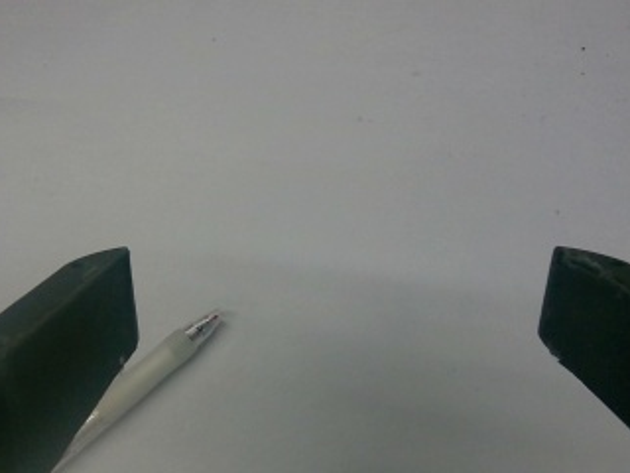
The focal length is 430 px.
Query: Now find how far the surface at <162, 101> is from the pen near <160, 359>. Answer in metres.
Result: 0.164 meters
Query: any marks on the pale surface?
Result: Yes, it has a few small dark specks scattered on it.
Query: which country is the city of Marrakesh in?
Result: Marrakesh is in Morocco.
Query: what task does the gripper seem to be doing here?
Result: Possibly picking up a pen
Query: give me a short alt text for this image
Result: A pale pen lies on a plain light surface beside the dark fingers of an open gripper.
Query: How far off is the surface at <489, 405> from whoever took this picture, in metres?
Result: 0.148 meters
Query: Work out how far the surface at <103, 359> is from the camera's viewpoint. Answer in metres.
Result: 0.076 meters
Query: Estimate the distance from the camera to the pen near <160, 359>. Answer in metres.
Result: 0.155 meters
